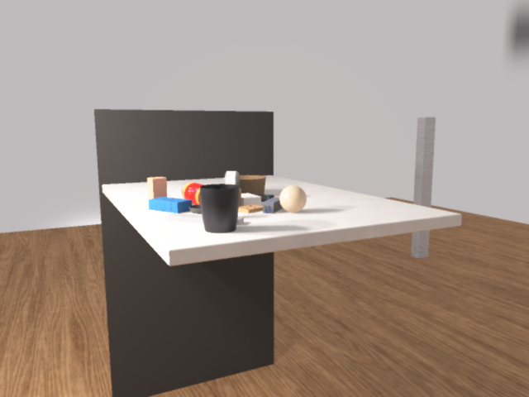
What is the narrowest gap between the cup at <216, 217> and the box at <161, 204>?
~7 inches.
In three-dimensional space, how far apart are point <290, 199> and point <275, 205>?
~2 inches.
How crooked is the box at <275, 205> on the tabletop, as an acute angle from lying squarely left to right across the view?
~71°.
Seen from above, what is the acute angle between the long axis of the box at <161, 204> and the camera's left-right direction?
~32°.
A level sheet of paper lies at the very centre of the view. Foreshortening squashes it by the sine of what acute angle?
~9°.
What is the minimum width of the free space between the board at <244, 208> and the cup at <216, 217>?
~6 inches.
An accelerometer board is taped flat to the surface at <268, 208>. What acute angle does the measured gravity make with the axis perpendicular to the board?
~90°.
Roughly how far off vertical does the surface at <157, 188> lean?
~0°.
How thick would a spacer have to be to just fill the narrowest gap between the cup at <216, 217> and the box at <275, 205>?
~7 inches.
